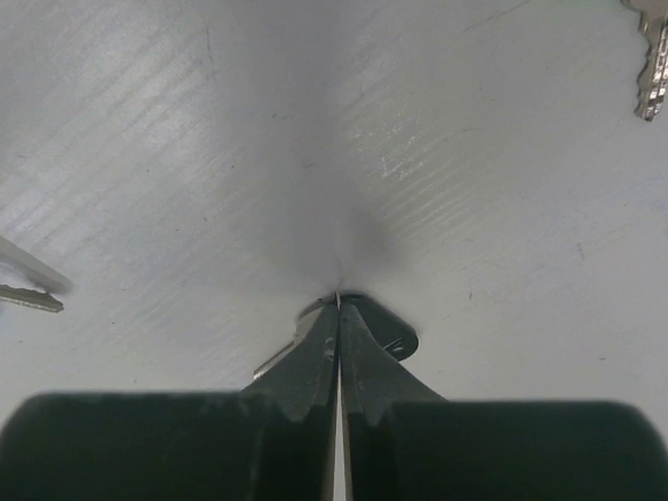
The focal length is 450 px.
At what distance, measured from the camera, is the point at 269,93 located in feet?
0.366

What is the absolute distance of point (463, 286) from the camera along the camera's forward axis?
0.168 m

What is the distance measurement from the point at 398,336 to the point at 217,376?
0.247ft

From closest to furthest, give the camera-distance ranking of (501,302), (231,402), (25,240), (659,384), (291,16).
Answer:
1. (231,402)
2. (291,16)
3. (25,240)
4. (501,302)
5. (659,384)

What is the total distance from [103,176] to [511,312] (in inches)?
6.16

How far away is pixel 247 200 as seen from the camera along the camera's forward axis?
131 millimetres

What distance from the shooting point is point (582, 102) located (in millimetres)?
125

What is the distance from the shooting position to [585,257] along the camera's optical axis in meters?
0.169

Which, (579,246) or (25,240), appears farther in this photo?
(579,246)

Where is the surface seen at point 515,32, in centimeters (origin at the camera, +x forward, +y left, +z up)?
(11.0, -4.5, 5.4)

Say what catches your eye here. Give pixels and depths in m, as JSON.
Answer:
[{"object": "green key", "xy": [655, 47], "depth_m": 0.117}, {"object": "black-tagged key", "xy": [392, 332], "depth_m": 0.173}]

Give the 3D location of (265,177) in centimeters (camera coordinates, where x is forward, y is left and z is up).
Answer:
(12.7, 1.9, 2.0)

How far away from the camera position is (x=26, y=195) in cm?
12.0

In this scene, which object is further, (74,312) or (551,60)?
(74,312)

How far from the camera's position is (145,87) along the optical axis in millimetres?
107

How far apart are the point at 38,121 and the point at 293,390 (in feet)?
0.295

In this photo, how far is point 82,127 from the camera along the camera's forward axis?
4.34 inches
